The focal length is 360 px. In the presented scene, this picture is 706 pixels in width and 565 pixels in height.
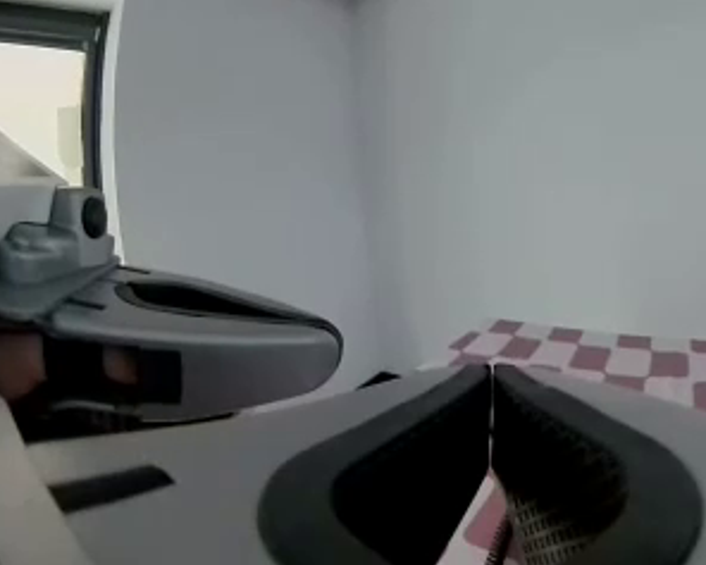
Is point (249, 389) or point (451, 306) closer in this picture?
point (249, 389)

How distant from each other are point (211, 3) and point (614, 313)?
1806 mm

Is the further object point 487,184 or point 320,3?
point 320,3

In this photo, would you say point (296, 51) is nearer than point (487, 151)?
No

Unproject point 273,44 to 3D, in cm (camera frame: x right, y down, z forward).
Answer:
(-37.9, -90.5, 129.1)

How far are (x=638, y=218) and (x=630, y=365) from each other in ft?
2.22

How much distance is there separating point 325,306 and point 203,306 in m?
1.51

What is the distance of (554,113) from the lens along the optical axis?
971mm

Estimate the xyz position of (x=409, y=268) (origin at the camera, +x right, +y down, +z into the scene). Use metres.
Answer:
(0.250, -0.061, 1.664)

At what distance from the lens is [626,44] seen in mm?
717

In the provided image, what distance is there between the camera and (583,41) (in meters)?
0.81

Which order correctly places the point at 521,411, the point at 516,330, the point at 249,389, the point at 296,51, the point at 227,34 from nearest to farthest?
the point at 521,411 < the point at 249,389 < the point at 516,330 < the point at 227,34 < the point at 296,51

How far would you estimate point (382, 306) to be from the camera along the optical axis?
1871 millimetres

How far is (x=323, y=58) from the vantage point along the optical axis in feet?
4.78

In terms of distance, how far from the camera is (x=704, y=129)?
0.64 metres

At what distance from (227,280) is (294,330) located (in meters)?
1.28

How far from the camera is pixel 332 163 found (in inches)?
63.26

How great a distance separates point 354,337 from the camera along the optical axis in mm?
1827

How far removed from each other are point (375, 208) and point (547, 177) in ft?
2.79

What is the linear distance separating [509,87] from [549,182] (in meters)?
0.39

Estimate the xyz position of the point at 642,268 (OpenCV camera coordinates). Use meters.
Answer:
(0.907, 0.003, 0.916)

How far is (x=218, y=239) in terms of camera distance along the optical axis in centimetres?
131.6

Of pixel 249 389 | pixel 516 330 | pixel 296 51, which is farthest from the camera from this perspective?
pixel 296 51
